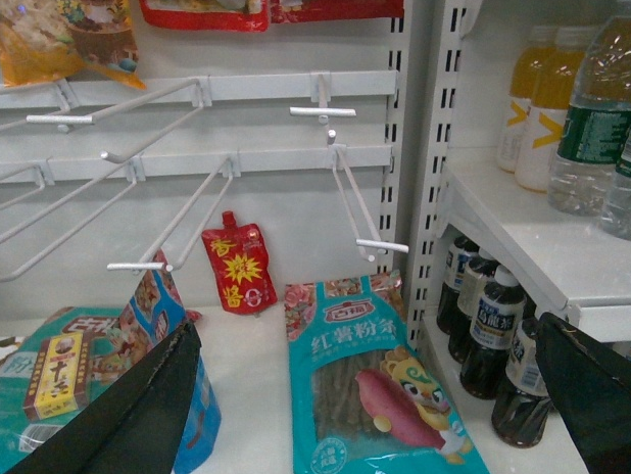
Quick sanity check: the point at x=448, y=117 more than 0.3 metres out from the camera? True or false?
True
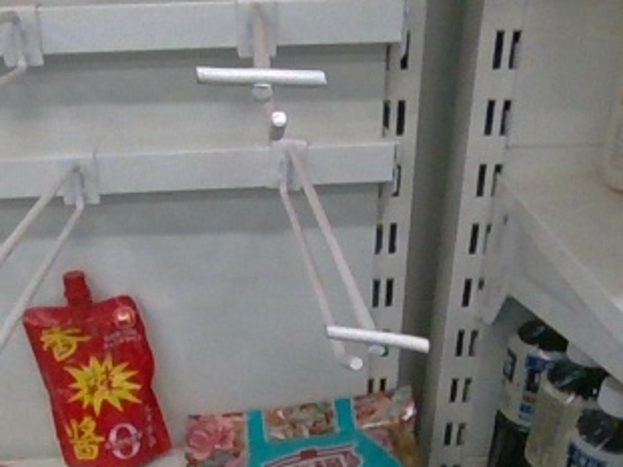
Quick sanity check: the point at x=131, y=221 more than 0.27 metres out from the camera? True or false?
True
